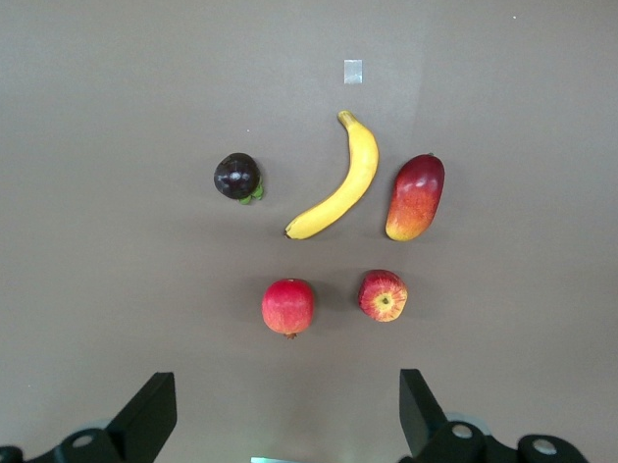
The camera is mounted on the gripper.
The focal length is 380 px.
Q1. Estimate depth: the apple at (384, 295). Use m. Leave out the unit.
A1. 0.514

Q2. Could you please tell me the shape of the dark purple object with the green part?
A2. Round, like a ball

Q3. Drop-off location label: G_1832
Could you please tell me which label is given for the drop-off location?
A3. The drop-off location label is G_1832.

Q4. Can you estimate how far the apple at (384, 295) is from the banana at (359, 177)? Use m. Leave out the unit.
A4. 0.163

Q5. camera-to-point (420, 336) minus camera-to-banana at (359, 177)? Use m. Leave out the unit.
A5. 0.084

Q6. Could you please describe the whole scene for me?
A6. Several pieces of fruit or fruit-like items are spread out on a plain grey surface, seen from above. They include yellow, red and dark purple ones, and a small shiny square patch lies near the top. Two black gripper fingers reach in from the bottom corners.

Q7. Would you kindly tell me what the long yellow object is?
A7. It is a banana.

